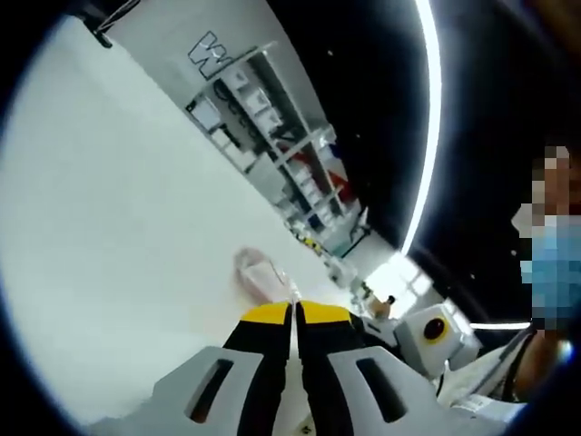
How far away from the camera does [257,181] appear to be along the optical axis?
5.042 feet

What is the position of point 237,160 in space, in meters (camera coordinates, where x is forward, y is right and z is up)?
(2.553, -0.785, 0.792)

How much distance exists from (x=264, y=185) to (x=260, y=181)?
0.071 m

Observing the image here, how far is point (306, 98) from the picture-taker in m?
2.983

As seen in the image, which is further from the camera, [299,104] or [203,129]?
[299,104]

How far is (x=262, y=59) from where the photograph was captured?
1.709m

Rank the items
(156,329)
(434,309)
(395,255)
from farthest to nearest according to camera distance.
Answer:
(395,255)
(434,309)
(156,329)

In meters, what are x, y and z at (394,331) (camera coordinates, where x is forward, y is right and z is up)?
(0.172, 0.118, -0.134)

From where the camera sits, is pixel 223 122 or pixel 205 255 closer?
pixel 205 255

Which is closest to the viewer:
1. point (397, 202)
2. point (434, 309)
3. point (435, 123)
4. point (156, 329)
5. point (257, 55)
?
point (156, 329)

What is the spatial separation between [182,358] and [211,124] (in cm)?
260.0

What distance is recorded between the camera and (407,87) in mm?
1680

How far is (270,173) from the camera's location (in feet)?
5.281

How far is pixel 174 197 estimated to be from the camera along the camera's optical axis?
0.634ft

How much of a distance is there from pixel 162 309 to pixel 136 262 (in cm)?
3.2

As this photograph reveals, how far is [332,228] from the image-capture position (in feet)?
16.710

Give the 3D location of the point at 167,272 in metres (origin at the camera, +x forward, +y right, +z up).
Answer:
(0.107, -0.086, -0.038)

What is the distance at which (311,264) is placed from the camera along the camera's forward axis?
0.821m

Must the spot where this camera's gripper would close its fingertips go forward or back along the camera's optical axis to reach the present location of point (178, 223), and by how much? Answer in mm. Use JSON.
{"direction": "forward", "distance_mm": 40}

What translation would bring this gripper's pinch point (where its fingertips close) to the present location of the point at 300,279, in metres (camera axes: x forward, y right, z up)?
(0.307, 0.018, -0.095)

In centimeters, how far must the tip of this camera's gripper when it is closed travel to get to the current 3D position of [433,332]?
15.4

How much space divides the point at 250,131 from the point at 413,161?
2.720 m

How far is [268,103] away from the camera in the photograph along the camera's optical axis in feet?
6.803

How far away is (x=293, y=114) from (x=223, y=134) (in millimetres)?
1039

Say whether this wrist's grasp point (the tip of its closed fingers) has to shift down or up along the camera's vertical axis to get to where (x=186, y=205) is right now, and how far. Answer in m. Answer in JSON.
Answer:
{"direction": "up", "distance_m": 0.064}

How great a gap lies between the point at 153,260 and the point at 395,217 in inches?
196.72

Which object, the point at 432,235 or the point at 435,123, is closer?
the point at 435,123
